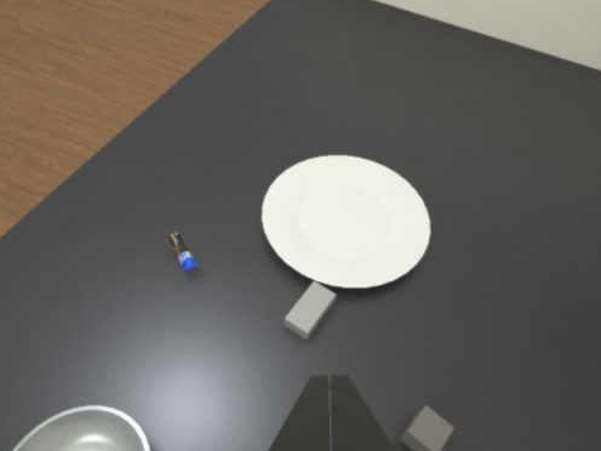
I'd like the distance from the camera to the plate seen at x=345, y=221. Roughly is fine.
about 20 inches
Which lies at the greater depth: the surface at x=444, y=237 or the block seen at x=309, y=309?
the surface at x=444, y=237
Please report the distance between the lens and the battery seen at x=183, y=253. Roughly is fine.
about 18 inches
